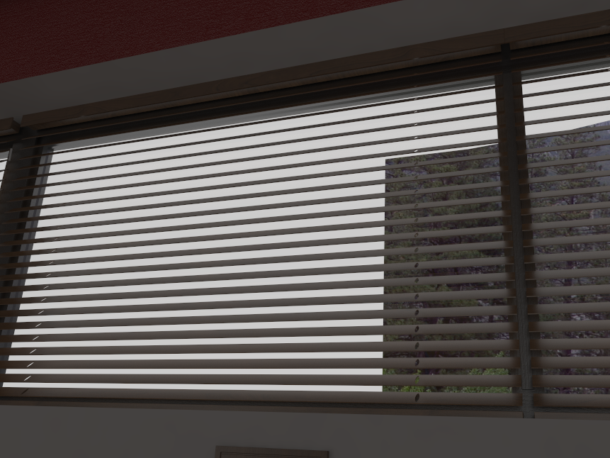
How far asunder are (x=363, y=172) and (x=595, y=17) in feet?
2.00

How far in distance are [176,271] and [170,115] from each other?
441 mm

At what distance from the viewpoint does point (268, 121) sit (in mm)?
1624

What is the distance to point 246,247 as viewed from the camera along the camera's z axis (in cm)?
153

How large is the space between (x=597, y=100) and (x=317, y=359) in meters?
0.81

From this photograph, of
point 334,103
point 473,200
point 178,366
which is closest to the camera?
point 473,200

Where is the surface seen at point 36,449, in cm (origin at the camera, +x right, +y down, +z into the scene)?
(-52, 42, 119)

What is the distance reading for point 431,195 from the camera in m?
1.47

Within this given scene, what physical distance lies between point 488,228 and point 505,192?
0.11m

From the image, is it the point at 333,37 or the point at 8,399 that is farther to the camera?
the point at 8,399

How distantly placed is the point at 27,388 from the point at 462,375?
43.5 inches

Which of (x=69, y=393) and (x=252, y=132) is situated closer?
(x=69, y=393)

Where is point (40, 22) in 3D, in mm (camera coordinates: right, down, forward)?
(-768, -600, 1837)

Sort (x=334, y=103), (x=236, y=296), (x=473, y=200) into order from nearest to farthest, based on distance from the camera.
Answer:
1. (x=473, y=200)
2. (x=236, y=296)
3. (x=334, y=103)

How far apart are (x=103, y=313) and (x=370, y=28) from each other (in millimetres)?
1002

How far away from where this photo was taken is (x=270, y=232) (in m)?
1.51

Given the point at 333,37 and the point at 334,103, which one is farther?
the point at 334,103

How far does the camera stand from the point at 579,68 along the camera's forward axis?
1458 millimetres

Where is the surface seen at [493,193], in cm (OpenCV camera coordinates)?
(42, -8, 142)

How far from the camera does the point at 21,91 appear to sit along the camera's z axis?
6.02ft

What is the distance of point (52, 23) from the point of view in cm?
182

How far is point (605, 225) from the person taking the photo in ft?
4.29

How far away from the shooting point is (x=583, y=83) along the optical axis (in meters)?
1.44
